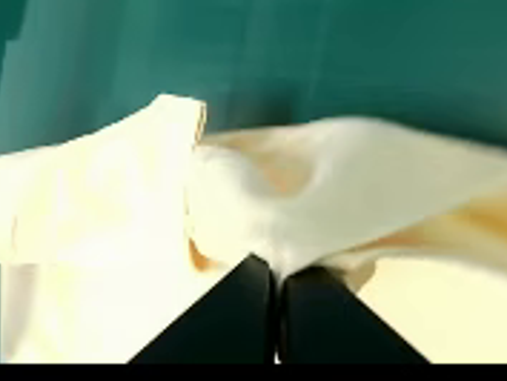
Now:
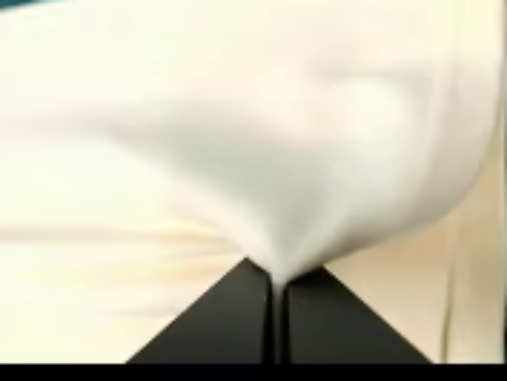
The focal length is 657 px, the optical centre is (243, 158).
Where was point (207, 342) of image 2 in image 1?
on the gripper
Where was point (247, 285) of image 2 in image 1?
on the gripper
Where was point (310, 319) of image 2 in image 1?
on the gripper
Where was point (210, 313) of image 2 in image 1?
on the gripper
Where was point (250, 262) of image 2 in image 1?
on the gripper
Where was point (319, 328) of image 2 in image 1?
on the gripper
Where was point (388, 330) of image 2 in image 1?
on the gripper
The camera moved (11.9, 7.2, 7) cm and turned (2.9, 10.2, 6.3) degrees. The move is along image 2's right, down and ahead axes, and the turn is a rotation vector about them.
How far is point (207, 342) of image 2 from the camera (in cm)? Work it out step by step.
Same point in image 1: it moves with the camera, so can't triangulate
Depth by eye ≈ 11.1 cm
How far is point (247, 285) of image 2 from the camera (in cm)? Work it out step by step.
Same point in image 1: it moves with the camera, so can't triangulate
Depth by eye ≈ 13.6 cm
